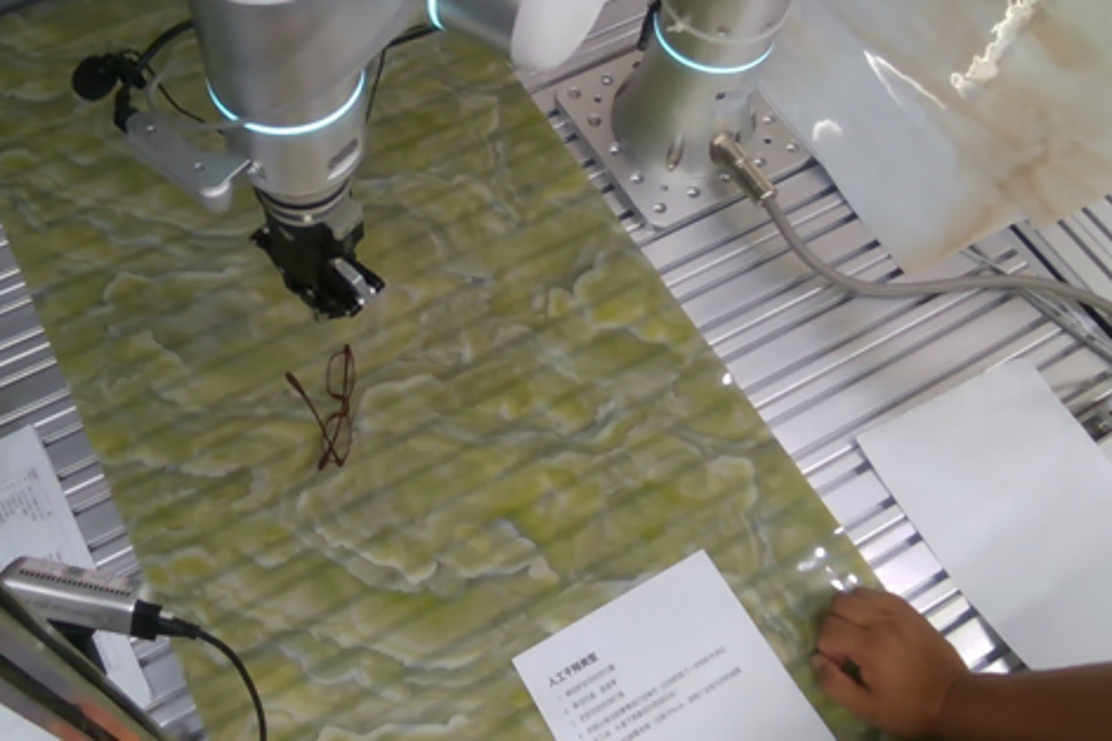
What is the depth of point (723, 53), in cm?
106.8
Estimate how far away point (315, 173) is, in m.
0.73
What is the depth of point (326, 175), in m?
0.74
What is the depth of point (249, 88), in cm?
65.2
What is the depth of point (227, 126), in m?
0.71
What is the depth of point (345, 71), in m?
0.67
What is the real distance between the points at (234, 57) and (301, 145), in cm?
8.7
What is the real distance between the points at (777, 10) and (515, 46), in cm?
48.5
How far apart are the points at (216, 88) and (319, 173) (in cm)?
9.1
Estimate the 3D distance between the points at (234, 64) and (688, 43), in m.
0.58
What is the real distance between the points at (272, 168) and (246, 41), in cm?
12.0
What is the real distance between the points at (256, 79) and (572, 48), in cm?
19.6
